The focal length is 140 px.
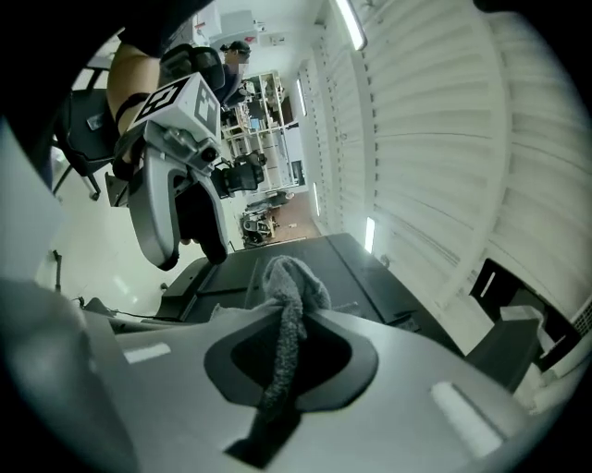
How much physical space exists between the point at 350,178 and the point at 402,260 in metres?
1.99

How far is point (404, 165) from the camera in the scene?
4.349 feet

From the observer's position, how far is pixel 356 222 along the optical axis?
2.94 meters

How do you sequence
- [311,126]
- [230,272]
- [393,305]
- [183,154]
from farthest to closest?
1. [311,126]
2. [230,272]
3. [393,305]
4. [183,154]

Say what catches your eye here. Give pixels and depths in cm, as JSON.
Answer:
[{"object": "cloth", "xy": [288, 304], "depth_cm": 8.7}]

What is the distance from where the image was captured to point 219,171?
2136mm

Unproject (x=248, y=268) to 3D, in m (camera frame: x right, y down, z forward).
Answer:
(-0.166, 0.111, 0.460)

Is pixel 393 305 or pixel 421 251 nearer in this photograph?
pixel 393 305

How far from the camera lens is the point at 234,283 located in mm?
396

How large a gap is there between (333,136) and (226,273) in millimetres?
3690

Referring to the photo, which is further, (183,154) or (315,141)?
(315,141)

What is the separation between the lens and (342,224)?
3.83m

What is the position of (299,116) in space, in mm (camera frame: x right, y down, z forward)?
(86, -3858, 3692)

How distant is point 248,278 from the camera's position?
0.41 meters

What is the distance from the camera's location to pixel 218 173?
2.10 metres

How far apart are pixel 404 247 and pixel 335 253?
1793 millimetres

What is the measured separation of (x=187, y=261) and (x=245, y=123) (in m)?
3.68

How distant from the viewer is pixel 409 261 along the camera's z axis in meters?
1.56
